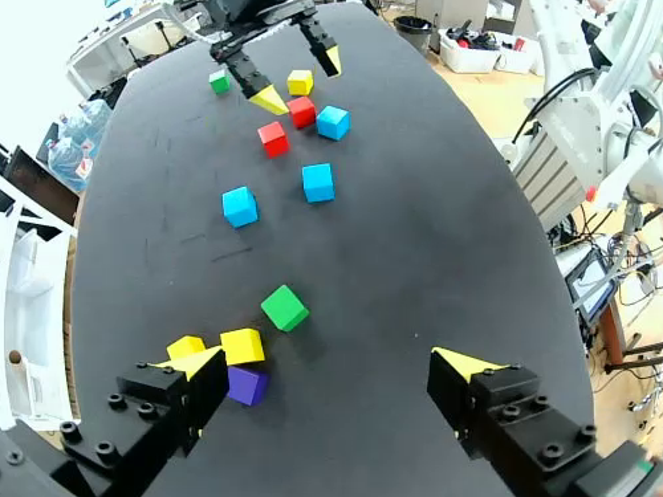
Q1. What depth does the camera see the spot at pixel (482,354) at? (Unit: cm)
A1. 23.7 cm

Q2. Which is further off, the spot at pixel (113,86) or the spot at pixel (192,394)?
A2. the spot at pixel (113,86)

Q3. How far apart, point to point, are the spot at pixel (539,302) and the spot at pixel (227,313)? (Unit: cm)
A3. 34.5 cm

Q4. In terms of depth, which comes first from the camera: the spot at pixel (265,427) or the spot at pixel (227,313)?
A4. the spot at pixel (265,427)

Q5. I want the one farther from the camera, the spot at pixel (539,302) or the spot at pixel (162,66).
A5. the spot at pixel (162,66)

